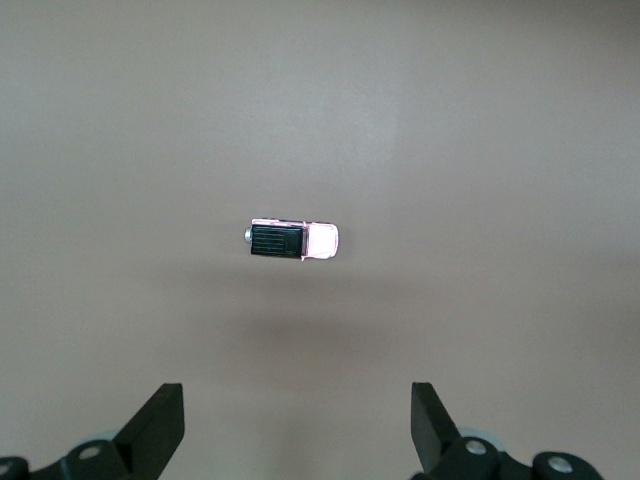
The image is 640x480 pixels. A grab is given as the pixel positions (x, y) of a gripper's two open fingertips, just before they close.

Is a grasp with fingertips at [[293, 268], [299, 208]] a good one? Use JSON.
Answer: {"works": true}

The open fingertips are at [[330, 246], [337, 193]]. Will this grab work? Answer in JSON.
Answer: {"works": false, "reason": "finger_hits_object"}

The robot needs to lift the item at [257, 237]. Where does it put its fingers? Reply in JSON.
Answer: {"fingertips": [[290, 261], [293, 214]]}

